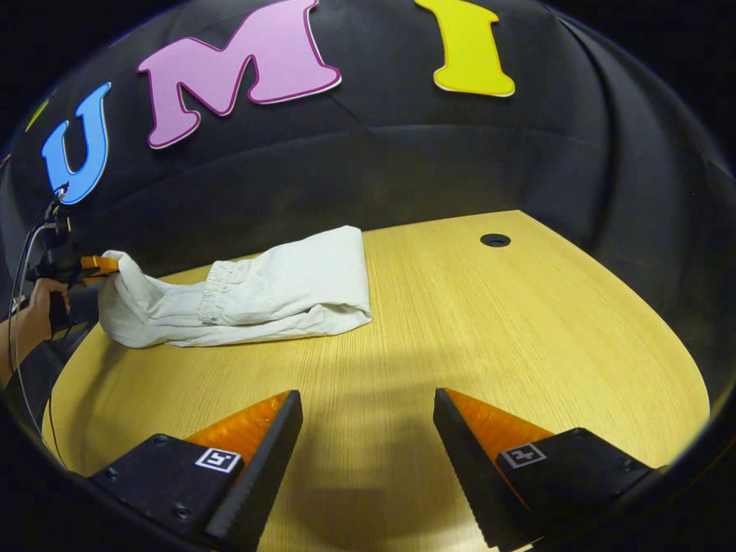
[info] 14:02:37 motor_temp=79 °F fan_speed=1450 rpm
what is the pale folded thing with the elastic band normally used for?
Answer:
it looks like a piece of clothing, so it's normally used for wearing.
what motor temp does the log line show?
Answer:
the log line shows a motor temp of 79 °f.
Could you estimate how far the point at (534, 146) is from the camera? No need to be exact. Tell me briefly.
Answer:
It's about 41 cm away.
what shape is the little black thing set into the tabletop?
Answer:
it's round, though it looks like an oval from this angle.
Say the depth of the white trousers at (263, 294). No need to be exact. Tell me briefly.
Answer:
That's 33 cm.
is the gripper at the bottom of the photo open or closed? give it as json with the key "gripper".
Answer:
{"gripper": "open"}
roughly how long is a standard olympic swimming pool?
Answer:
an olympic swimming pool is 50 metres long.
How far apart, point to point, are the white trousers at (263, 294) and the wooden table at (535, 339)? No need to be exact. Tell me briefly.
Answer:
Looks like 33 cm.
Which has the larger depth value, the point at (317, 397) or the point at (377, 149)? Tell me briefly.
Answer:
That would be the point at (377, 149).
